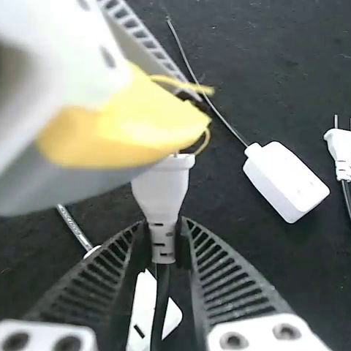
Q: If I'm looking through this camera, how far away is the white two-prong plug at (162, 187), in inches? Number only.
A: 4.5
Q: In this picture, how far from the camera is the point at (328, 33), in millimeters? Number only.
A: 349
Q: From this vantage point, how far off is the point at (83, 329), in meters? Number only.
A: 0.074
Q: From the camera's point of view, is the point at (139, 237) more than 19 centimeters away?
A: No
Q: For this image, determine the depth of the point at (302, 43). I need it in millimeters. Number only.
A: 332
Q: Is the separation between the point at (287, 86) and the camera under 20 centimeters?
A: No
